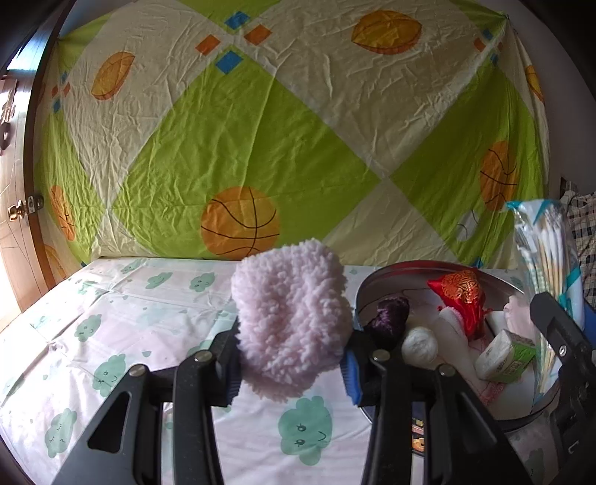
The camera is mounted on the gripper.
Input: Determine the additional camera distance of the cloud-print sheet near x=111, y=335 over the purple ball near x=391, y=317.
Output: about 53 mm
Input: At what distance from the camera does the white ball near x=419, y=345 appear?
Output: about 155 mm
Input: Depth of point x=332, y=208 from the viewer?
Output: about 380 mm
Input: am i right that the red embroidered pouch near x=462, y=302 is further from camera than the round metal basin near x=391, y=272
True or false?
Output: false
